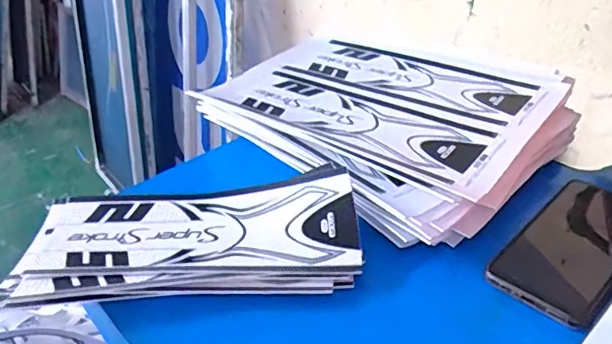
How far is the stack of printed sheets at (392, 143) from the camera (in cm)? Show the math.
Endpoints: (187, 91), (567, 145)
Physical size: about 42.3 cm
Size in pixels = sqrt((567 - 187)^2 + (145 - 91)^2) = 384 px
Focal length: about 520 px
Distance from the camera = focal length * physical size / size in pixels = 520 * 42.3 / 384 = 57.3 cm
